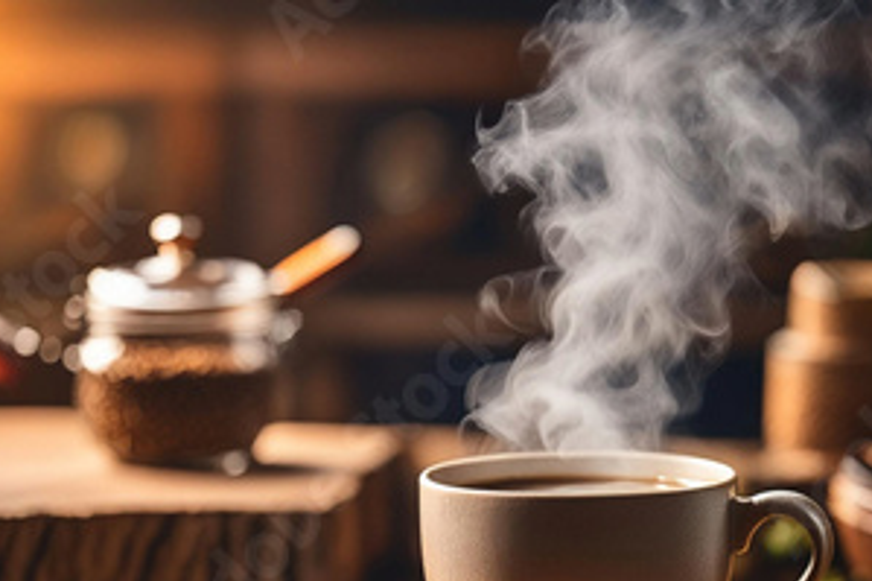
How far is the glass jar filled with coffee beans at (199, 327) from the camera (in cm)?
130.9
